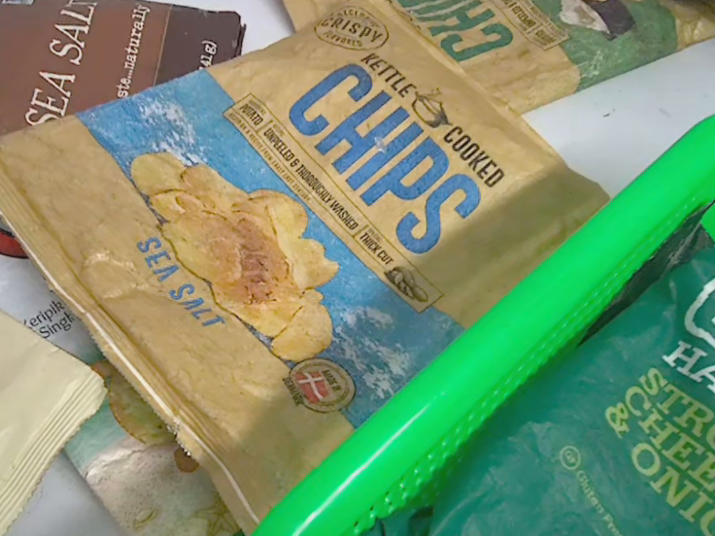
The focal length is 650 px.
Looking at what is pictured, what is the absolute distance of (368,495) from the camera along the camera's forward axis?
205mm

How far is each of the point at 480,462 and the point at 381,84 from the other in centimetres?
22.6

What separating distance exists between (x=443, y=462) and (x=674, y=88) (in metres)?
0.366

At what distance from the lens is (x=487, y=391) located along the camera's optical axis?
0.237m

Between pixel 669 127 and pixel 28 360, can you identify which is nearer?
pixel 28 360

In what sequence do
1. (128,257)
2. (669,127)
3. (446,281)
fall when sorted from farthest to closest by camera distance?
1. (669,127)
2. (446,281)
3. (128,257)

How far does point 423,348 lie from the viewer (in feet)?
1.030

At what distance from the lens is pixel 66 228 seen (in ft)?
0.895

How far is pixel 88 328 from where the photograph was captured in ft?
0.816

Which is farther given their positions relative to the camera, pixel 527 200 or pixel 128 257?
pixel 527 200

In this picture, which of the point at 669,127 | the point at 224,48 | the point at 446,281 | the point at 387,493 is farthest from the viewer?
the point at 669,127

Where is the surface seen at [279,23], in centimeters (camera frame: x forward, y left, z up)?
(47.4, 5.8, 15.7)

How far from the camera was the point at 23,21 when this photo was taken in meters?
0.356

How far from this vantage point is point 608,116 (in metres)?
0.473

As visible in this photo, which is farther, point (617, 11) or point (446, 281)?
point (617, 11)

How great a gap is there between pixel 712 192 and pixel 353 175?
162 mm

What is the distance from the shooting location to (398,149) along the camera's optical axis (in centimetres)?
37.8

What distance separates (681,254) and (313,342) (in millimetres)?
167

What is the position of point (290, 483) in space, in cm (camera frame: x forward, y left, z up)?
(24.8, 2.7, -8.0)

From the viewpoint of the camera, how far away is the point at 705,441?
26.9 cm

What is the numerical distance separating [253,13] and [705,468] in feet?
1.240

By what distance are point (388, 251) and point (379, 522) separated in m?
0.160

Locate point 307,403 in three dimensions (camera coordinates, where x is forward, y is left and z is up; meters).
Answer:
(0.274, 0.022, -0.055)
